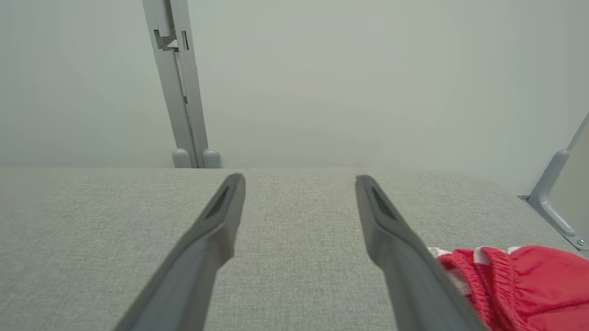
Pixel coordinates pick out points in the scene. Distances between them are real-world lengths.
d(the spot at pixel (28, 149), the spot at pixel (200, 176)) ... 23.6 inches
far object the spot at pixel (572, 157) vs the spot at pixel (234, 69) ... The spot at pixel (572, 157)
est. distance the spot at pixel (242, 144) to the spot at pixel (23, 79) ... 19.1 inches
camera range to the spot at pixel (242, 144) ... 26.6 inches
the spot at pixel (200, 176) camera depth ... 14.5 inches
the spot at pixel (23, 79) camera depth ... 22.0 inches
